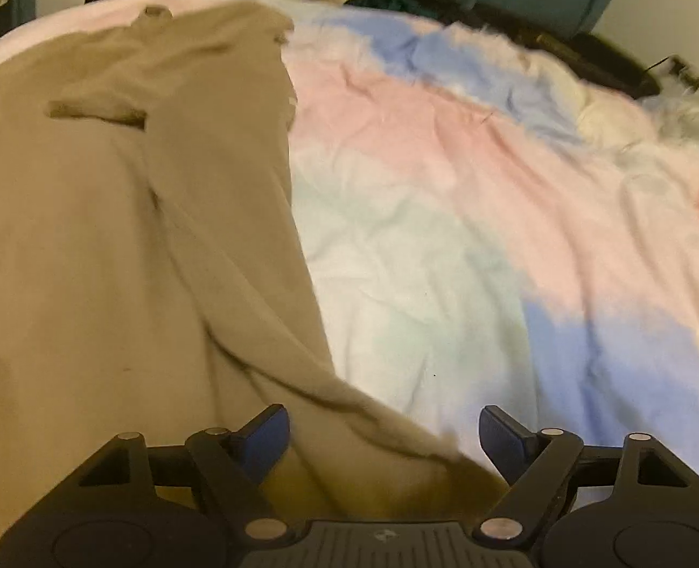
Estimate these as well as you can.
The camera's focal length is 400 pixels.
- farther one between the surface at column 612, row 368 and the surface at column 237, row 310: surface at column 612, row 368
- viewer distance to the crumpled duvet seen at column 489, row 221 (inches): 12
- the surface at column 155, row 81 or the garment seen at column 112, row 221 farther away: surface at column 155, row 81
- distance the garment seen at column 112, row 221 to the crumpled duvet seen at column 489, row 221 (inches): 11
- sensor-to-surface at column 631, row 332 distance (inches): 11
